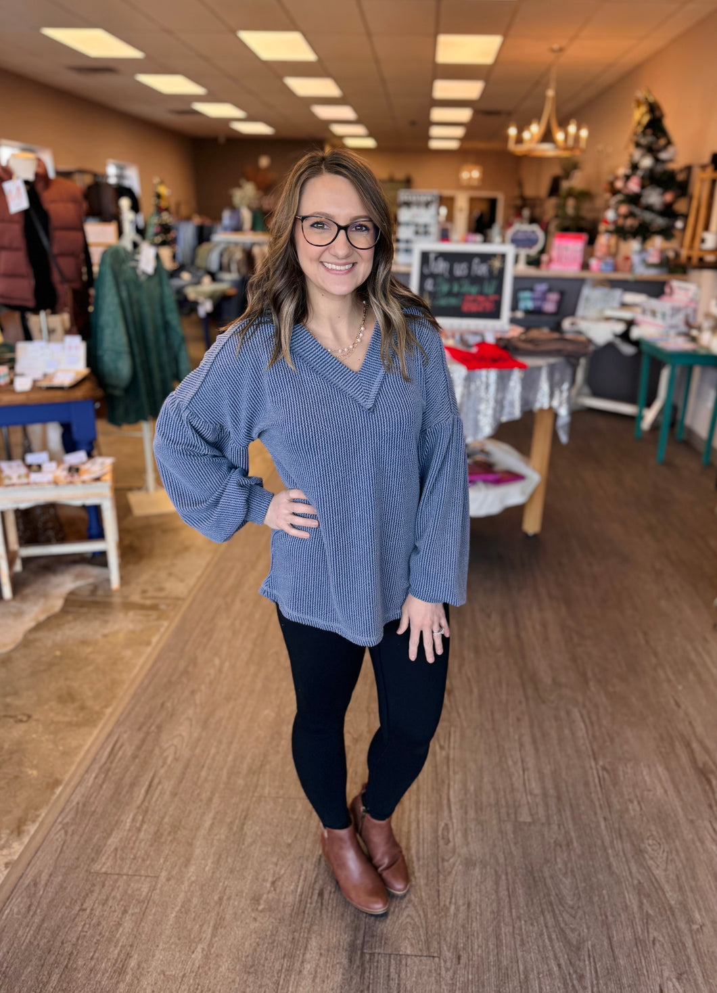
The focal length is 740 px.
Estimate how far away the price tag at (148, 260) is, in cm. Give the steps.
Endpoints: (147, 241), (146, 275)
Physical size ≈ 15.4 cm
Size in the image = √((147 - 146)² + (275 - 241)²) = 34 px
Depth = focal length × physical size / size in the image = 740 × 15.4 / 34 = 335.2 cm
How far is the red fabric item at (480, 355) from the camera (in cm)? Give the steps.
Endpoints: (444, 346), (527, 367)
Physical size ≈ 32.8 cm
Size in the image = √((527 - 444)² + (367 - 346)²) = 86 px
Depth = focal length × physical size / size in the image = 740 × 32.8 / 86 = 282.2 cm
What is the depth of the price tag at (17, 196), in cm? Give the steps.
Endpoints: (11, 178), (20, 211)
Physical size ≈ 13.6 cm
Size in the image = √((20 - 11)² + (211 - 178)²) = 34 px
Depth = focal length × physical size / size in the image = 740 × 13.6 / 34 = 296.0 cm
